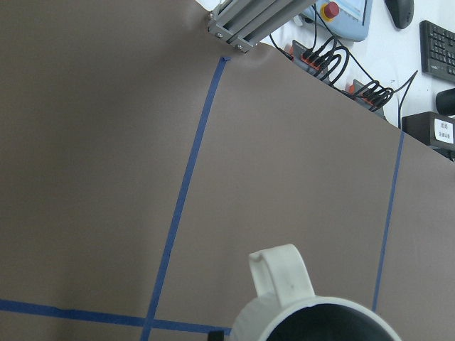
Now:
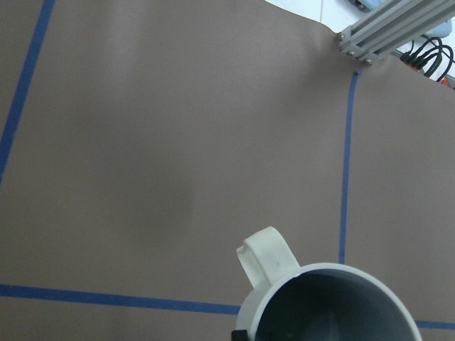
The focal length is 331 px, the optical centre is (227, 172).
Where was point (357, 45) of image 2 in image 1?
[223, 26]
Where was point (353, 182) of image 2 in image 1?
[199, 177]
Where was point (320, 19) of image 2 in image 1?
out of view
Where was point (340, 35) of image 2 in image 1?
[210, 13]
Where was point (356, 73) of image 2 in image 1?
[223, 59]
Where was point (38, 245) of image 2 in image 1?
out of view
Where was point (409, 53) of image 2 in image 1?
[311, 50]
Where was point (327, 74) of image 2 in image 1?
[187, 55]
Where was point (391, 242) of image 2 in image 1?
[234, 245]
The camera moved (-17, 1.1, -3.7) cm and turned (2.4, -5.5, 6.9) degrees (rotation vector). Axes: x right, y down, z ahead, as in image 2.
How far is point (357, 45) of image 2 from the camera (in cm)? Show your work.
Same point in image 1: (223, 26)
Lens distortion: small
With the camera's turn undone = (223, 26) rotated by (-2.4, 5.5, -6.9) degrees = (238, 42)
Parallax in x = 238 - 357 = -119 px
Pixels from centre = 238 - 227 = 11 px
Depth = (focal length · move right - pixels from centre · move ahead) / parallax = (331 · (-17) - 11 · (-3.7)) / (-119) = (-5627 - (-40.7)) / (-119) = -5586.3 / (-119) = 46.9 cm
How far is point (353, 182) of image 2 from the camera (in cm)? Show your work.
Same point in image 1: (199, 177)
Lens distortion: small
With the camera's turn undone = (199, 177) rotated by (-2.4, 5.5, -6.9) degrees = (232, 192)
Parallax in x = 232 - 353 = -121 px
Pixels from centre = 232 - 227 = 5 px
Depth = (focal length · move right - pixels from centre · move ahead) / parallax = (331 · (-17) - 5 · (-3.7)) / (-121) = (-5627 - (-18.5)) / (-121) = -5608.5 / (-121) = 46.4 cm
